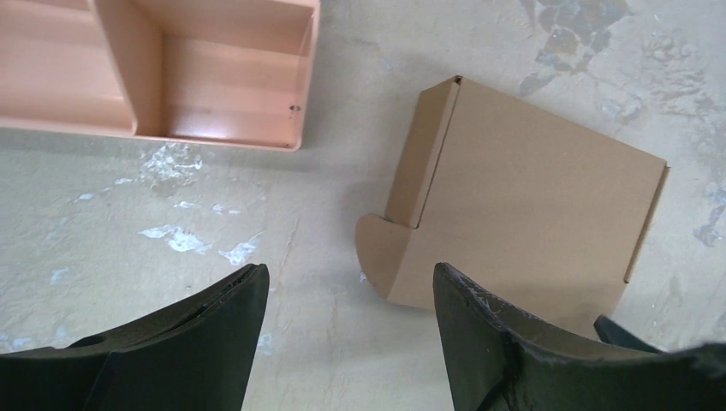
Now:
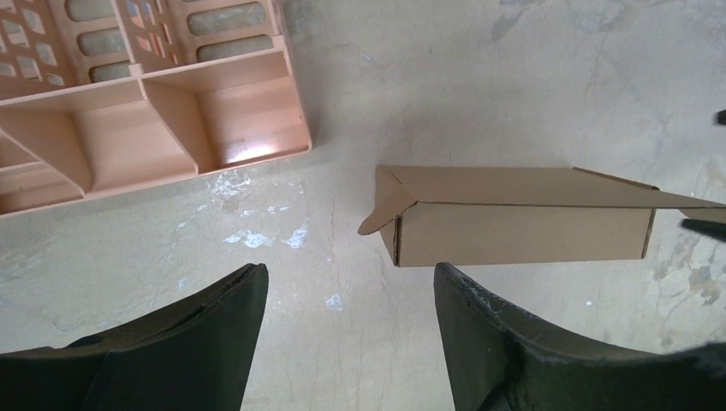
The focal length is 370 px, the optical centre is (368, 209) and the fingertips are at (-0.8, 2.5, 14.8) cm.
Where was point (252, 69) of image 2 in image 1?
[254, 26]
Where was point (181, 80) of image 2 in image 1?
[157, 3]
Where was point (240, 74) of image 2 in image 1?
[234, 28]
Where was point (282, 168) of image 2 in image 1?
[248, 161]
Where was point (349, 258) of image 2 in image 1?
[298, 293]
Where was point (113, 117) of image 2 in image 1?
[32, 19]
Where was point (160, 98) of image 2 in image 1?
[116, 17]
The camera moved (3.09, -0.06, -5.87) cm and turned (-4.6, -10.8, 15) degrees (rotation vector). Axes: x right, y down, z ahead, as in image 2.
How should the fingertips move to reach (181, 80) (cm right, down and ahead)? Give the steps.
Same point in image 1: (157, 3)
Lens distortion: small
With the camera's turn undone = (157, 3) rotated by (4.6, 10.8, -15) degrees = (189, 36)
Parallax in y = 36 - 80 = -44 px
Pixels from centre = 36 - 209 = -173 px
Depth = (focal length * move down - pixels from centre * move ahead) / parallax = (370 * (-0.06) - (-173) * (-5.87)) / (-44) = (-22.2 - 1015.51) / (-44) = -1037.71 / (-44) = 23.6 cm
Right of the camera ≈ -12.1 cm
Down from the camera ≈ -8.3 cm
Offset = (right, down, depth) - fingertips = (-12.1, -8.3, 23.6) - (-0.8, 2.5, 14.8) = (-11.3, -10.8, 8.8) cm
Is that point where the fingertips would close? no
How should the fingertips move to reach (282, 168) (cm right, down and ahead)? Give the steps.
Same point in image 1: (248, 161)
Lens distortion: small
With the camera's turn undone = (248, 161) rotated by (4.6, 10.8, -15) degrees = (308, 156)
Parallax in x = 308 - 282 = 26 px
Pixels from centre = 308 - 368 = -60 px
Depth = (focal length * move right - pixels from centre * move ahead) / parallax = (370 * 3.09 - (-60) * (-5.87)) / 26 = (1143.3 - 352.2) / 26 = 791.1 / 26 = 30.4 cm
Right of the camera = (x - centre x) * depth / focal length = (282 - 368) * 30.4 / 370 = -7.1 cm
Down from the camera = (y - centre y) * depth / focal length = (168 - 209) * 30.4 / 370 = -3.4 cm
Offset = (right, down, depth) - fingertips = (-7.1, -3.4, 30.4) - (-0.8, 2.5, 14.8) = (-6.3, -5.9, 15.6) cm
Is that point where the fingertips would close? no
